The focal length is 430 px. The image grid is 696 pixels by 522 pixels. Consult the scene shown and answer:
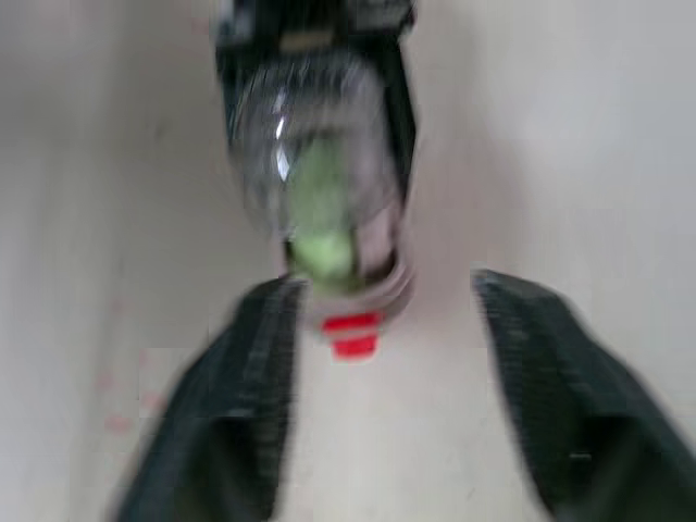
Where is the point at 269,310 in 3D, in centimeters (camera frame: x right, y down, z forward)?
(-1.5, 0.9, 7.8)

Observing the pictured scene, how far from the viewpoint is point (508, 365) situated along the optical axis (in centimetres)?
8.4

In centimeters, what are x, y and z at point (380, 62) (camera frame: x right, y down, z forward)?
(1.1, -6.9, 14.7)

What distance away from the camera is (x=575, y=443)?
6.3 cm

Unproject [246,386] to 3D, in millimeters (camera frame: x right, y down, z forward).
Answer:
(-15, 18, 63)

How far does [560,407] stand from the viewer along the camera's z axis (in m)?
0.065

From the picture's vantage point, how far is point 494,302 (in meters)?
0.093

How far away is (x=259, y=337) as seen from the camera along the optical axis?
0.232 ft

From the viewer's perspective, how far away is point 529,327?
0.075 meters

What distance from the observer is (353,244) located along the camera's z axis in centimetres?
13.0

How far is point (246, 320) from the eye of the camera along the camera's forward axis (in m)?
0.075

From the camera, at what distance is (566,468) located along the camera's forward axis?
0.217ft

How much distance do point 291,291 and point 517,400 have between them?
4.8cm
